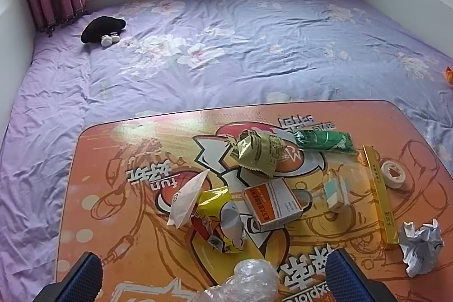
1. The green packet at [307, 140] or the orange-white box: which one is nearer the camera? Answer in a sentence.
Weighing the green packet at [307, 140] against the orange-white box for camera distance, the nearer is the orange-white box.
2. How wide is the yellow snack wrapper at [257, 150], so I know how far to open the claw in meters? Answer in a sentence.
In reality, the yellow snack wrapper at [257, 150] is 0.051m wide.
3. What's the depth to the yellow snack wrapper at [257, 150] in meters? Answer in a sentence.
The range from the camera to the yellow snack wrapper at [257, 150] is 0.297m.
